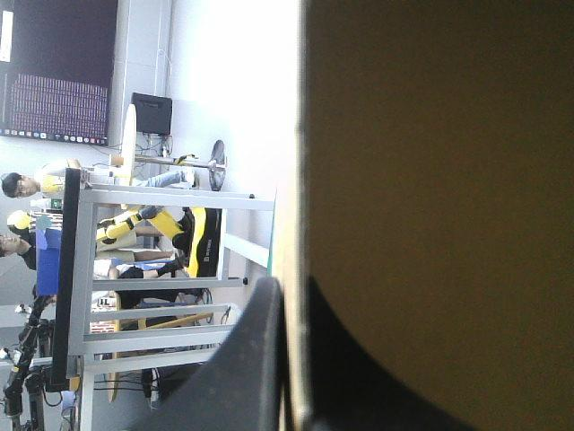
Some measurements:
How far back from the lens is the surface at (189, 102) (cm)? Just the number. 468
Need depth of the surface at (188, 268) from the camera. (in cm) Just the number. 352
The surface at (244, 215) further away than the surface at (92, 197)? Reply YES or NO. YES
